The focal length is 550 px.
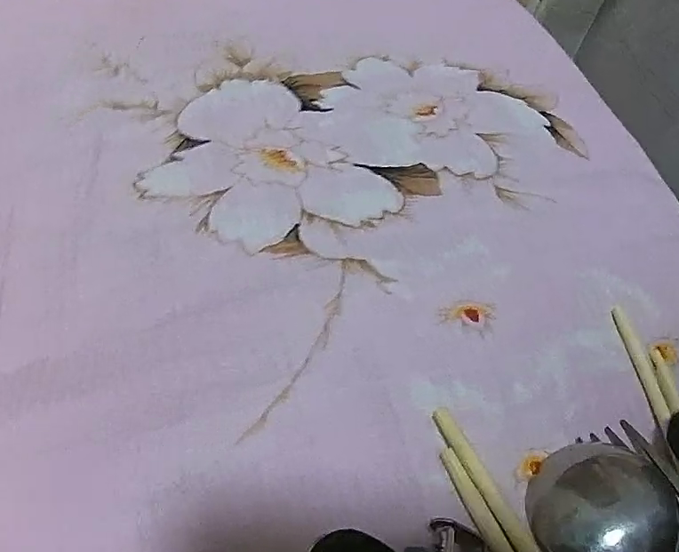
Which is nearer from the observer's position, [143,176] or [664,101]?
[143,176]

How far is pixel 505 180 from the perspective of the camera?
8.31 inches

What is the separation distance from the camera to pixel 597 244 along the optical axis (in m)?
0.19

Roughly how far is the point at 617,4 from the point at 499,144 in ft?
2.43

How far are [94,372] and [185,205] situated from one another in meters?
0.07

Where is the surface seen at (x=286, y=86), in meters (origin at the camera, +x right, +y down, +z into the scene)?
(-0.026, -0.086, 0.236)

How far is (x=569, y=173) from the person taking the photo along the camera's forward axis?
22.1cm

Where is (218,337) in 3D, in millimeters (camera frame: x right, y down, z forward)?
(-34, 16, 153)

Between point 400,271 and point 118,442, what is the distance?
0.10 meters

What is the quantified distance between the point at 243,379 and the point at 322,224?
63 millimetres

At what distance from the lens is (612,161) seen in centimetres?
23.5

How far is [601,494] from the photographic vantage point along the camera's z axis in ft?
0.41

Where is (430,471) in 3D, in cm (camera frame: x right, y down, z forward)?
(2.3, 5.0, 13.3)

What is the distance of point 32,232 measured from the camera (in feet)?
0.57

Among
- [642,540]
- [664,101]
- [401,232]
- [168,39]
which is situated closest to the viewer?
[642,540]

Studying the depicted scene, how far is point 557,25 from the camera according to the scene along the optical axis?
811mm

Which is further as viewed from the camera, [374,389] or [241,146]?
[241,146]

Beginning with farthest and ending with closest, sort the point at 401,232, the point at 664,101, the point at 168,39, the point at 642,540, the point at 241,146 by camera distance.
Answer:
the point at 664,101 → the point at 168,39 → the point at 241,146 → the point at 401,232 → the point at 642,540

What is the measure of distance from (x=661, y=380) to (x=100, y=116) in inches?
9.49

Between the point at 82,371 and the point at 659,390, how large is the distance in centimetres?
17.9

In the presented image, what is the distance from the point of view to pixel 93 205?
184 millimetres

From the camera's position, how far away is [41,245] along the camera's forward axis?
0.17 m
